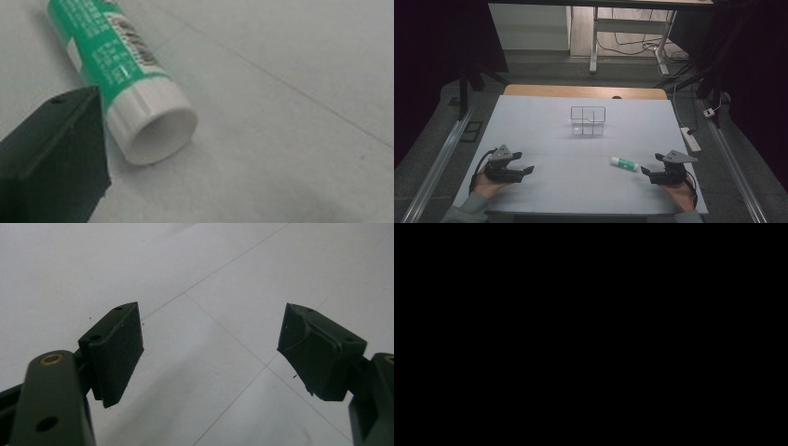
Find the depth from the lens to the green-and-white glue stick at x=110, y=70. 137 millimetres
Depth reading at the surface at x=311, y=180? 138 millimetres
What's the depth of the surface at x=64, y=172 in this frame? 78 millimetres
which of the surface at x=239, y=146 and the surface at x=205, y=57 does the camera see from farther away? the surface at x=205, y=57
